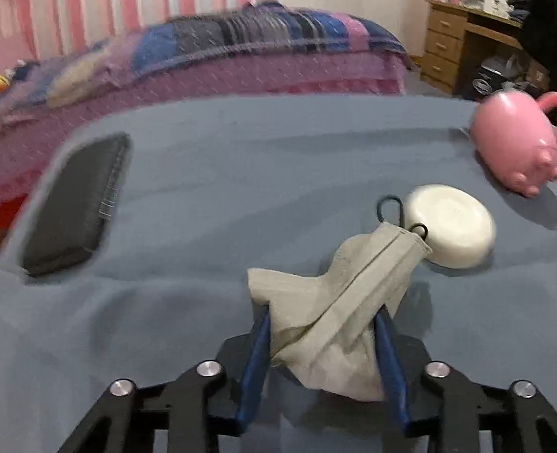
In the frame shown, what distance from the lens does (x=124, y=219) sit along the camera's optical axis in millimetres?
194

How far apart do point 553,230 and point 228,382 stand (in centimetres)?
24.7

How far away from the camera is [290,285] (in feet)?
0.41

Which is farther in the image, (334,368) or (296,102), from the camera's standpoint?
(296,102)

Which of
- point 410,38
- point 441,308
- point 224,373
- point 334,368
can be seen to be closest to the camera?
point 224,373

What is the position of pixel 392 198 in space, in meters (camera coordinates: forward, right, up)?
(0.191, 0.076, 0.020)

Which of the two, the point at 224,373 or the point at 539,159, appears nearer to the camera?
the point at 224,373

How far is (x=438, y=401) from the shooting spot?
0.193 ft

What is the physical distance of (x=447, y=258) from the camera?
0.15 meters

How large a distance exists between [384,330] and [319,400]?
44 mm

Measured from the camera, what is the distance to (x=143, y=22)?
80.90 inches

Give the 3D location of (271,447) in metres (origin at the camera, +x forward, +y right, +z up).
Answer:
(0.095, -0.006, -0.087)

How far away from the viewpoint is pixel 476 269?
0.481 ft

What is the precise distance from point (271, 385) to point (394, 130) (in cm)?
23.3

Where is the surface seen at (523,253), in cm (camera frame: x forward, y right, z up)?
(15.0, 16.2, -1.6)

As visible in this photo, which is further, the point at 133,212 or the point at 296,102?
the point at 296,102

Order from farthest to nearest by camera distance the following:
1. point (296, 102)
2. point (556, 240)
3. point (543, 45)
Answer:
point (543, 45) > point (296, 102) > point (556, 240)

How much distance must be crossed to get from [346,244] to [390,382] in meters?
0.07

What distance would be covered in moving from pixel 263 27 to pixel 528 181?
983 mm

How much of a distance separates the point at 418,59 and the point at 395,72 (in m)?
2.05

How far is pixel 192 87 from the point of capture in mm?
874

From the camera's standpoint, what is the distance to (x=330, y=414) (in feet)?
0.34

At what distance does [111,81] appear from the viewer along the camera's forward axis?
0.76 m
